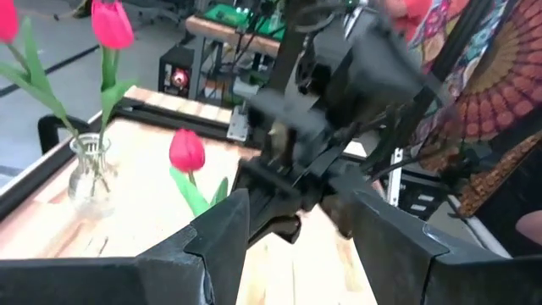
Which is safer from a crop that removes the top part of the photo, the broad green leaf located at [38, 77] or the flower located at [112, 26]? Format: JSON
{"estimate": "the broad green leaf"}
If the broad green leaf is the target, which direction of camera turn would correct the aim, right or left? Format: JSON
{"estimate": "left"}
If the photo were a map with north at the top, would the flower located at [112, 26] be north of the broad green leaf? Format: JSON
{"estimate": "yes"}
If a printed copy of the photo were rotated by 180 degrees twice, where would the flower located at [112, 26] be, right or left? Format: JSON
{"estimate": "left"}
